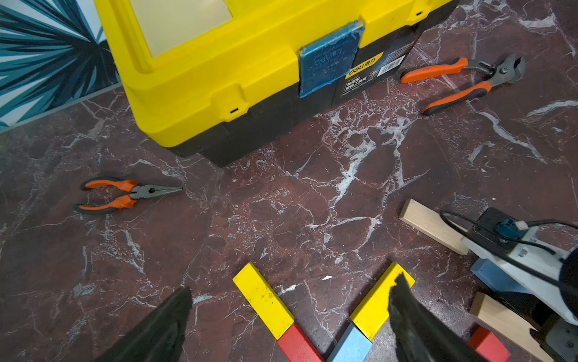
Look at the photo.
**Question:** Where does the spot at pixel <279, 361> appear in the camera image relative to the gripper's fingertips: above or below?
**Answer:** The spot at pixel <279, 361> appears below the gripper's fingertips in the camera image.

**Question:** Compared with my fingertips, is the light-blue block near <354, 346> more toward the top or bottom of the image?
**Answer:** The light-blue block near <354, 346> is closer to the bottom edge than the fingertips.

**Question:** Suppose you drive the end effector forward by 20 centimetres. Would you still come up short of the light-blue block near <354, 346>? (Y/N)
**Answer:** N

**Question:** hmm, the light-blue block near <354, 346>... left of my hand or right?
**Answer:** Right, no doubt.

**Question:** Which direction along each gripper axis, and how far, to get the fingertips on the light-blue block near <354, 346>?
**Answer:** Shift 8.0 centimetres to the right, 19.3 centimetres down and 7.3 centimetres forward.

